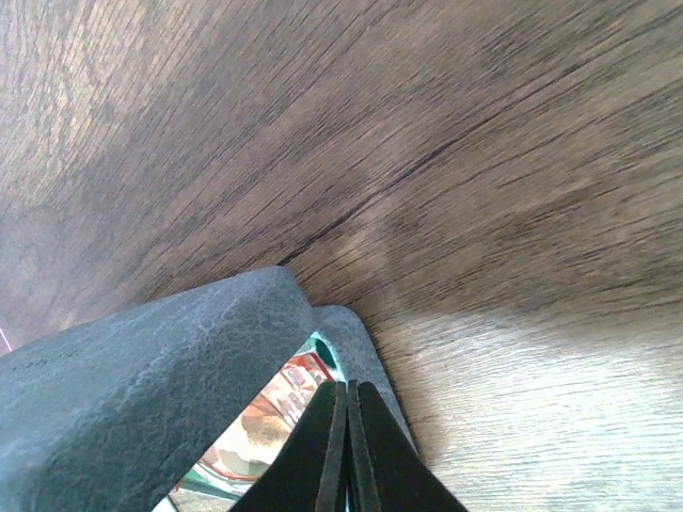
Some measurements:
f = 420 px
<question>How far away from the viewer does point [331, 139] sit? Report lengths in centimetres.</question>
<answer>The depth is 10 cm.</answer>
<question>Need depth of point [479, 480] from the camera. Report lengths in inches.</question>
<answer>Estimated at 5 in.</answer>
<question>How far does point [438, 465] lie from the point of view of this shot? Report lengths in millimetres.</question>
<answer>The camera is 121 mm from point [438, 465].</answer>
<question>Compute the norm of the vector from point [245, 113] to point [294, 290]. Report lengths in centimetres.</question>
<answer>~5 cm</answer>
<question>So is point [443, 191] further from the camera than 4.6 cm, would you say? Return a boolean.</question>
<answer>true</answer>
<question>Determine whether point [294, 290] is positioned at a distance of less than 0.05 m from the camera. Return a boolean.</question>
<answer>false</answer>
